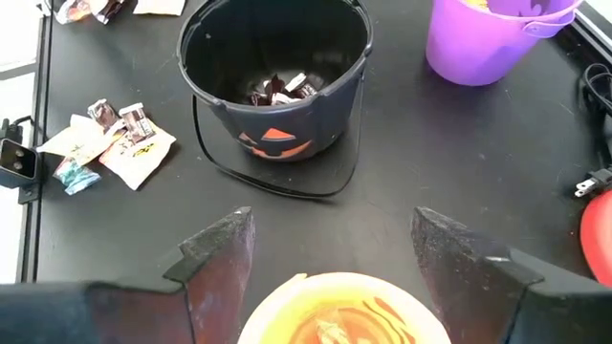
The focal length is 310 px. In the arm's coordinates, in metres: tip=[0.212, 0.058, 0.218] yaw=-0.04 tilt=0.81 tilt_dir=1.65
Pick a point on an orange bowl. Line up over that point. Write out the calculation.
Orange bowl: at (334, 311)
Spot straight below the gripper: (341, 267)
Gap right in the picture ≈ -0.010 m
Gap up in the picture ≈ -0.025 m
Picture right, in the arm's axes = (cos(yaw), sin(yaw)) = (cos(-0.04), sin(-0.04)) = (0.999, -0.040)
Picture up, in the arm's axes = (-sin(yaw), cos(yaw)) = (0.040, 0.999)
Move = gap right × picture right + gap up × picture up = -0.010 × (0.999, -0.040) + (-0.025) × (0.040, 0.999) = (-0.011, -0.025) m
New position = tip + move = (0.212, 0.058) + (-0.011, -0.025) = (0.201, 0.033) m
Distance to move = √((-0.011)² + (-0.025)²) = 0.027 m
Lined up before moving (within 0.02 m)? 0.027 ≥ 0.02, so no
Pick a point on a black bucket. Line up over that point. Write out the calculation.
Black bucket: at (275, 77)
Spot straight below the gripper: (341, 267)
Gap right in the picture ≈ -0.074 m
Gap up in the picture ≈ 0.248 m
Picture right, in the arm's axes = (cos(yaw), sin(yaw)) = (cos(-0.04), sin(-0.04)) = (0.999, -0.040)
Picture up, in the arm's axes = (-sin(yaw), cos(yaw)) = (0.040, 0.999)
Move = gap right × picture right + gap up × picture up = -0.074 × (0.999, -0.040) + 0.248 × (0.040, 0.999) = (-0.064, 0.251) m
New position = tip + move = (0.212, 0.058) + (-0.064, 0.251) = (0.148, 0.309) m
Distance to move = √((-0.064)² + 0.251²) = 0.259 m
Lined up before moving (within 0.02 m)? 0.259 ≥ 0.02, so no
